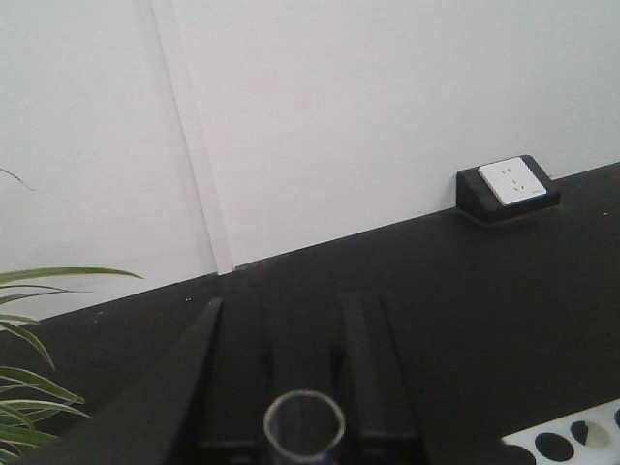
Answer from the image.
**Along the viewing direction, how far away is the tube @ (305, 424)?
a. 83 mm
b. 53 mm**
a

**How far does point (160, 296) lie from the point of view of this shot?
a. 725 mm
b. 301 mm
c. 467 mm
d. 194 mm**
a

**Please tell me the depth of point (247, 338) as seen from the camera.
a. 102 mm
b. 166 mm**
a

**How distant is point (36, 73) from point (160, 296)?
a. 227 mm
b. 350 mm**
b

